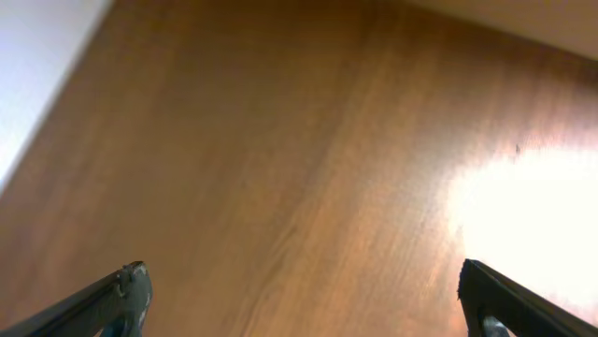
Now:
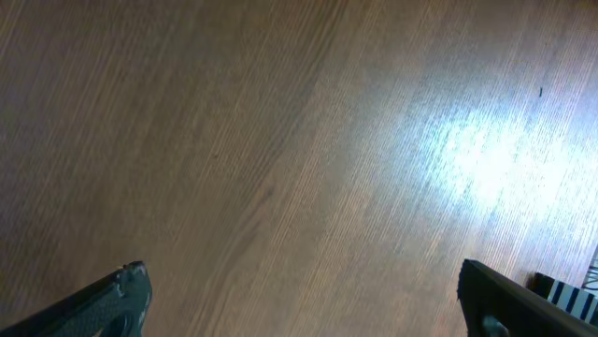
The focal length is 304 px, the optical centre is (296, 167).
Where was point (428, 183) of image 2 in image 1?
[423, 224]
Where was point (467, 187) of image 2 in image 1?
[459, 228]
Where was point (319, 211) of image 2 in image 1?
[332, 245]
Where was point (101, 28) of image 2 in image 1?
[187, 119]
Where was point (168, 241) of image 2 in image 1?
[219, 265]
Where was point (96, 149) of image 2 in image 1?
[177, 197]
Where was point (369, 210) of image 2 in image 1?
[373, 245]
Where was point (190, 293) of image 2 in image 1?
[232, 307]
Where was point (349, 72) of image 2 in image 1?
[354, 140]
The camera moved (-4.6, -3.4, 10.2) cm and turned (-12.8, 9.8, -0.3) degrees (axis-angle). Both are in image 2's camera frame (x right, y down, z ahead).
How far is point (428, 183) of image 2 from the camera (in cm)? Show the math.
Same point in image 1: (423, 224)
Lens distortion: small
Corrected for the turn = (423, 224) rotated by (12.8, -9.8, 0.3) degrees = (364, 155)
Disparity in x = 364 − 428 = -64 px
Pixels from centre = 364 − 296 = 68 px
Depth = (focal length × move right − pixels from centre × move ahead) / disparity = (304 × (-4.6) − 68 × 10.2) / (-64) = (-1398.4 − 693.6) / (-64) = -2092 / (-64) = 32.7 cm
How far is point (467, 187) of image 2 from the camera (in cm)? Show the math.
Same point in image 1: (459, 228)
Lens distortion: small
Corrected for the turn = (459, 228) rotated by (12.8, -9.8, 0.3) degrees = (395, 158)
Disparity in x = 395 − 467 = -72 px
Pixels from centre = 395 − 296 = 99 px
Depth = (focal length × move right − pixels from centre × move ahead) / disparity = (304 × (-4.6) − 99 × 10.2) / (-72) = (-1398.4 − 1009.8) / (-72) = -2408.2 / (-72) = 33.4 cm
